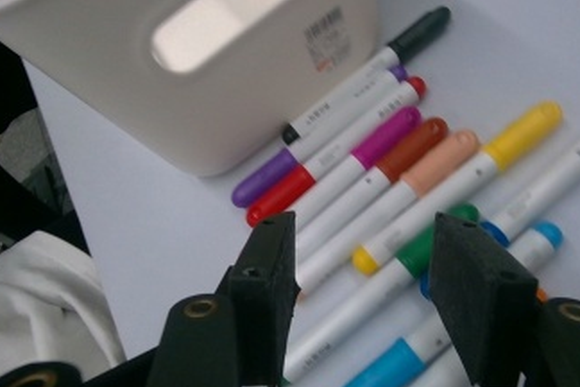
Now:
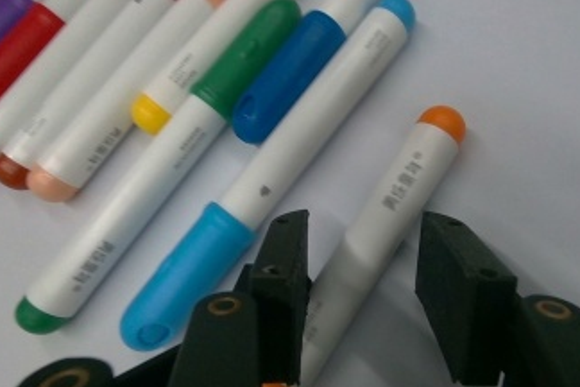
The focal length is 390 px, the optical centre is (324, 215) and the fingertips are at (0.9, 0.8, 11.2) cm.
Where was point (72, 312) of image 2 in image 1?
[295, 380]
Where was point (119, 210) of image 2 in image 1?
[338, 324]
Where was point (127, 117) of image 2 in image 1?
[348, 257]
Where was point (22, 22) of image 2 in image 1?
[290, 175]
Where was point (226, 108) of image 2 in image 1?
[417, 273]
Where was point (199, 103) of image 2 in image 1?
[399, 264]
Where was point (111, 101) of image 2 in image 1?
[341, 246]
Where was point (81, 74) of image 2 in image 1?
[323, 222]
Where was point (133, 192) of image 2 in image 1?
[349, 315]
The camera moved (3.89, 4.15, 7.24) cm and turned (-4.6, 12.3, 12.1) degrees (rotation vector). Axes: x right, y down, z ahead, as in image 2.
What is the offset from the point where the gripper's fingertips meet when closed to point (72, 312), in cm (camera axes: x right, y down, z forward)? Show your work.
In image 1: (295, 380)
Lens distortion: small
With the camera's turn undone = (295, 380) rotated by (4.6, -12.3, -12.1) degrees = (244, 360)
Shift in x = 244 - 72 = 172 px
Pixels from centre = 244 - 324 = -80 px
Depth = (focal length × move right - pixels from centre × move ahead) / shift = (390 × 3.89 - (-80) × 7.24) / 172 = (1517.1 - (-579.2)) / 172 = 2096.3 / 172 = 12.2 cm
Right of the camera = (x - centre x) × depth / focal length = (72 - 324) × 12.2 / 390 = -7.9 cm
Down from the camera = (y - centre y) × depth / focal length = (312 - 215) × 12.2 / 390 = 3.0 cm
Offset = (right, down, depth) - fingertips = (-7.9, 3.0, 12.2) - (0.9, 0.8, 11.2) = (-8.8, 2.2, 1.0) cm
Between the fingers? no
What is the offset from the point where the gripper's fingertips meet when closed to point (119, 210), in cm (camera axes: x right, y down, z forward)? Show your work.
In image 1: (338, 324)
Lens distortion: small
With the camera's turn undone = (338, 324) rotated by (4.6, -12.3, -12.1) degrees = (274, 295)
Shift in x = 274 - 119 = 155 px
Pixels from centre = 274 - 324 = -50 px
Depth = (focal length × move right - pixels from centre × move ahead) / shift = (390 × 3.89 - (-50) × 7.24) / 155 = (1517.1 - (-362)) / 155 = 1879.1 / 155 = 12.1 cm
Right of the camera = (x - centre x) × depth / focal length = (119 - 324) × 12.1 / 390 = -6.4 cm
Down from the camera = (y - centre y) × depth / focal length = (210 - 215) × 12.1 / 390 = -0.2 cm
Offset = (right, down, depth) - fingertips = (-6.4, -0.2, 12.1) - (0.9, 0.8, 11.2) = (-7.3, -1.0, 0.9) cm
Between the fingers? no
